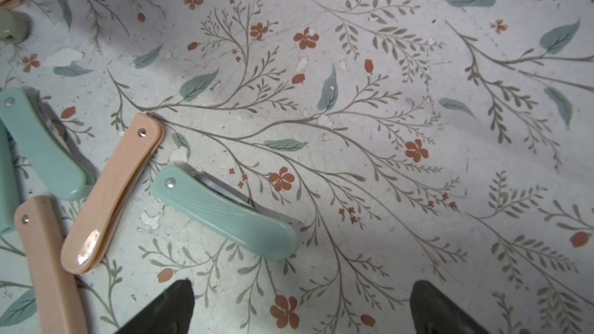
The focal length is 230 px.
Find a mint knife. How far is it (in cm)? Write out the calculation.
Position in the image: (225, 211)
Edge pixels: (155, 179), (294, 250)
Apparent size = sqrt((294 - 155)^2 + (250 - 179)^2) = 156 px
Physical size: about 9.9 cm
Distance from the camera = focal length * physical size / apparent size = 230 * 9.9 / 156 = 14.6 cm
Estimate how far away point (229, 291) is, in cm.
14.4
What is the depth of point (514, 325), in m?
0.130
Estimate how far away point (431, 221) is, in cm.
14.2
